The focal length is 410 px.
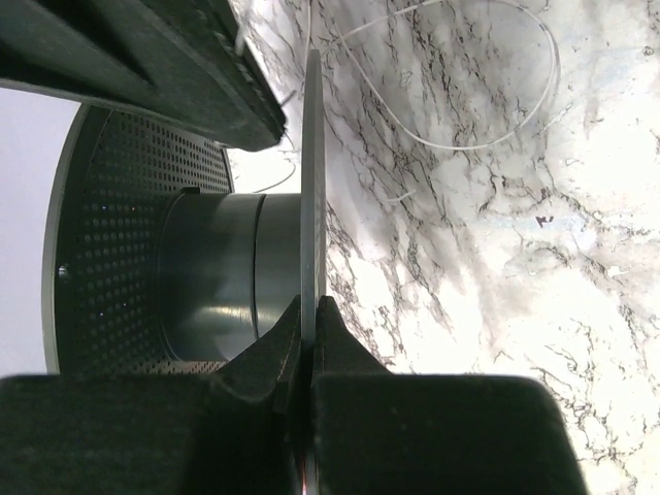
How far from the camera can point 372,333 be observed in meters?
0.397

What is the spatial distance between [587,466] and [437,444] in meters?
0.373

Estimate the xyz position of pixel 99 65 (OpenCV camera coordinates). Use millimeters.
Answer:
(-62, -50, 107)

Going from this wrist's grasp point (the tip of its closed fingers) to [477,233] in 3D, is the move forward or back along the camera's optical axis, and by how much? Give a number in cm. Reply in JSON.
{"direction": "forward", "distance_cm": 11.5}

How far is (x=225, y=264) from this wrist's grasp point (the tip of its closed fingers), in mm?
37

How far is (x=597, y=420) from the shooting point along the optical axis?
283 millimetres

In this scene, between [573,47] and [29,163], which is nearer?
[573,47]

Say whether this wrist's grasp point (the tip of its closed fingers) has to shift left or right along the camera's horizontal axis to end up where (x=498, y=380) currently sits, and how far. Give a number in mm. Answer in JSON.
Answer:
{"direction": "right", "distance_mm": 20}

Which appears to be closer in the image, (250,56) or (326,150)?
(250,56)

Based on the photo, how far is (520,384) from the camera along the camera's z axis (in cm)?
3.3

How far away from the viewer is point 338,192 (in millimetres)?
323

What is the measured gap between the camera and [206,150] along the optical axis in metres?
0.197

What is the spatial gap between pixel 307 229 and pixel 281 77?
9.05 inches

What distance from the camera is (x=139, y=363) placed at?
0.450 ft

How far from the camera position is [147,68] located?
10.5 centimetres

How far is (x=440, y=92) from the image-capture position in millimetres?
230

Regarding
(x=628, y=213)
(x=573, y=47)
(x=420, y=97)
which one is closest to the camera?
(x=573, y=47)

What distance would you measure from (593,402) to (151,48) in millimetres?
326

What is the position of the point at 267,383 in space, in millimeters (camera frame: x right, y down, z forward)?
(-12, 23, 71)

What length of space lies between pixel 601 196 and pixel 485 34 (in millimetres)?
102

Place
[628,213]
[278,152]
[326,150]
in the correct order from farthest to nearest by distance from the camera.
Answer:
[278,152], [326,150], [628,213]

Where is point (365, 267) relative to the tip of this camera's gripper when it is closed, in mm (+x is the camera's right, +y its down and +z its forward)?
(35, -6, 202)

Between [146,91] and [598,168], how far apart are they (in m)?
0.206

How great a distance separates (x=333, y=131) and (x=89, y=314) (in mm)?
222

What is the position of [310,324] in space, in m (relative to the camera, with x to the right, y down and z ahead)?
(-0.006, 0.019, 0.107)

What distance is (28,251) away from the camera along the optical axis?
0.494 meters
